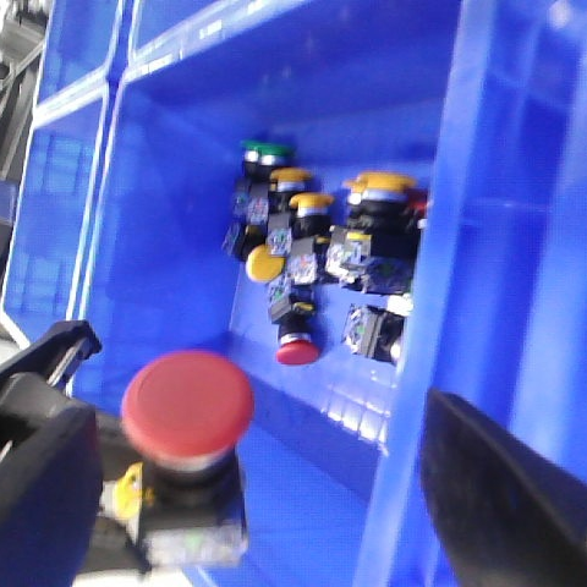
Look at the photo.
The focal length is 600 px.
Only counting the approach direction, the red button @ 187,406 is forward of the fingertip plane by 55 mm.
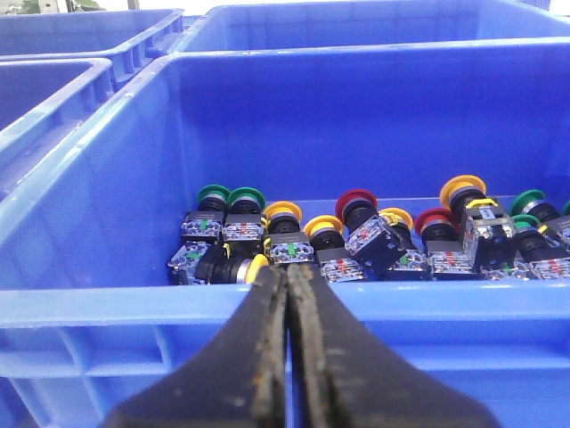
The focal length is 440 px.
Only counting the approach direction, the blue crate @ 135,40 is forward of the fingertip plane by 404 mm.
